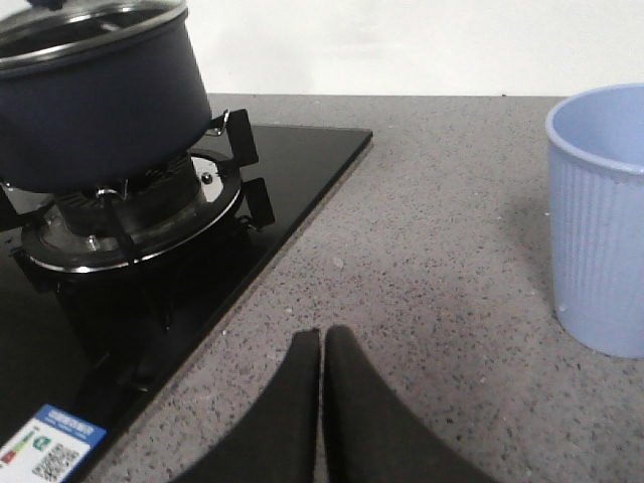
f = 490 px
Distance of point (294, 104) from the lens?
That's 58.0 cm.

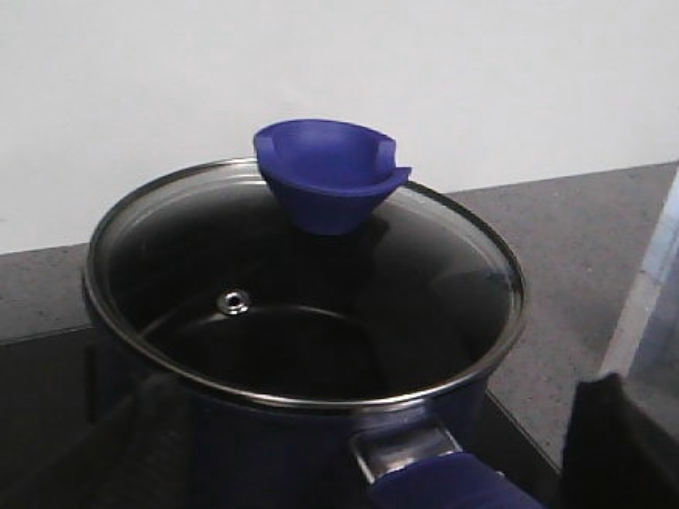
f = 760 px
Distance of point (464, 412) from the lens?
That's 26.2 cm.

